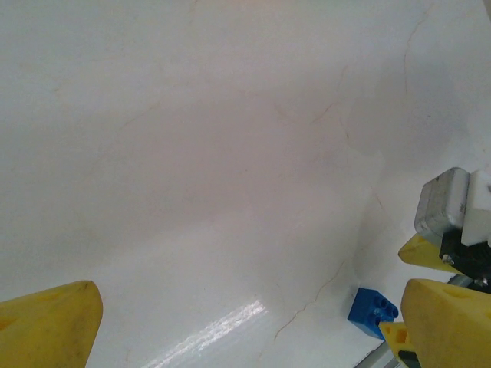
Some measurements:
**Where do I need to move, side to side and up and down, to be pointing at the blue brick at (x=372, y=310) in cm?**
Right 10.6cm, down 13.7cm

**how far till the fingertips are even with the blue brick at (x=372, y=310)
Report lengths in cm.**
11.6cm

